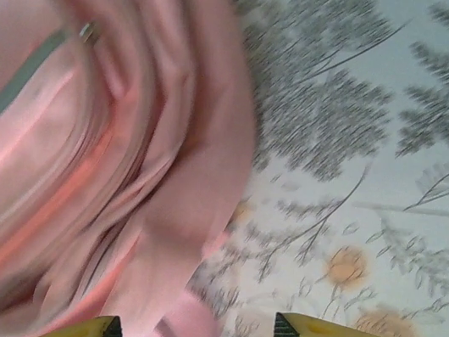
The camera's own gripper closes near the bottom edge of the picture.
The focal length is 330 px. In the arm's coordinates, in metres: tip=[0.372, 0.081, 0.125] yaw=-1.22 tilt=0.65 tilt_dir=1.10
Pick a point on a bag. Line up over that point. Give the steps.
Bag: at (86, 125)
Going straight down, the gripper lands at: (284, 268)
Offset right in the picture ≈ -0.082 m
Offset up in the picture ≈ 0.078 m
Picture right, in the arm's axes = (cos(yaw), sin(yaw)) = (cos(-1.22), sin(-1.22)) = (0.344, -0.939)
Picture up, in the arm's axes = (-sin(yaw), cos(yaw)) = (0.939, 0.344)
Move = offset right × picture right + offset up × picture up = -0.082 × (0.344, -0.939) + 0.078 × (0.939, 0.344) = (0.045, 0.104) m
Goal = tip + move = (0.372, 0.081) + (0.045, 0.104) = (0.417, 0.185) m
Distance to move = √(0.045² + 0.104²) = 0.113 m
Lined up before moving (within 0.02 m)? 0.113 ≥ 0.02, so no
